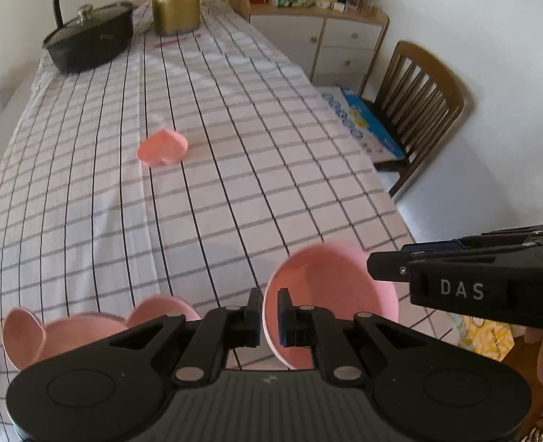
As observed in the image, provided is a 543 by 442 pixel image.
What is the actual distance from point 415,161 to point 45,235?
1.046m

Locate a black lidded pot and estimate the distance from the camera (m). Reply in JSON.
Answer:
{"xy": [89, 37], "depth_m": 0.413}

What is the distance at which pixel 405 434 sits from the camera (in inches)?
1.36

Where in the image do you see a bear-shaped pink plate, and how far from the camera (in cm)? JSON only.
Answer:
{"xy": [74, 332], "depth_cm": 19.0}

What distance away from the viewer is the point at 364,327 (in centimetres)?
8.4

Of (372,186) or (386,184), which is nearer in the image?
(372,186)

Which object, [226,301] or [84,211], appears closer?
[226,301]

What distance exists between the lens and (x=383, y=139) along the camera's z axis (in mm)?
893

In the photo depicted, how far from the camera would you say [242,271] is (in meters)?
0.299

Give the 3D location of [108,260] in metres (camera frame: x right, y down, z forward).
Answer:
(-0.199, 0.046, 0.284)

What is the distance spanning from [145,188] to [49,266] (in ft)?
0.584

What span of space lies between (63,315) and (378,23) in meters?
1.308

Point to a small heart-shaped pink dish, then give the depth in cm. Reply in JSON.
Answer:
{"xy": [162, 150], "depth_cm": 35.5}

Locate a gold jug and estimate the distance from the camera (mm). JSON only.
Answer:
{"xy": [174, 10], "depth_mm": 538}

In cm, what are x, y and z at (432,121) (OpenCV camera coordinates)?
(56.6, -35.7, 78.0)

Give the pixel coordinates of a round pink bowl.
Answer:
(329, 289)

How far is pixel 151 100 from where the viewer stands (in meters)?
0.438

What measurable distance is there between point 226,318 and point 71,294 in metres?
0.283

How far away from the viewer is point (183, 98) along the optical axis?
0.444 meters

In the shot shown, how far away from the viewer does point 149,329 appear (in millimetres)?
79

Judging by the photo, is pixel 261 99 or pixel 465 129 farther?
pixel 465 129

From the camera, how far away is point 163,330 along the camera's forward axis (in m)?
0.079
